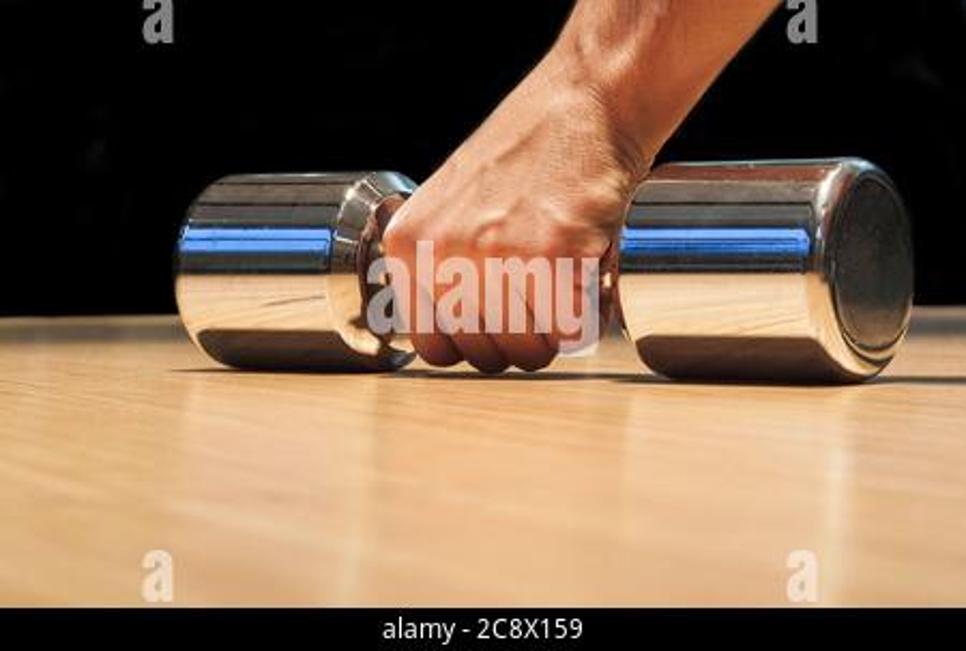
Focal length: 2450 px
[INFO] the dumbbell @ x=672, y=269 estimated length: 0.295m
